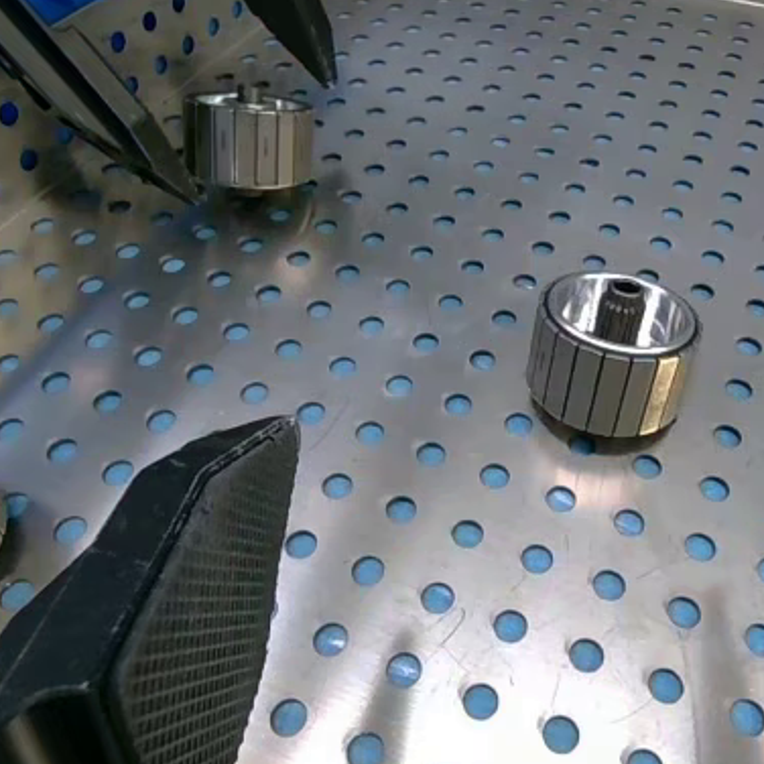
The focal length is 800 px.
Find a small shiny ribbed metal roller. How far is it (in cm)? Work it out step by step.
Pixel: (614, 344)
Edge pixels: (586, 432), (632, 276)
Size in pixels = √((632 - 586)² + (432 - 276)²) = 163 px
Actual size ≈ 3.6 cm
Distance = focal length × actual size / size in pixels = 800 × 3.6 / 163 = 17.7 cm
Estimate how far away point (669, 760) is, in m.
0.138
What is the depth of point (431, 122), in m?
0.268
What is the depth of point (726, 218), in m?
0.238
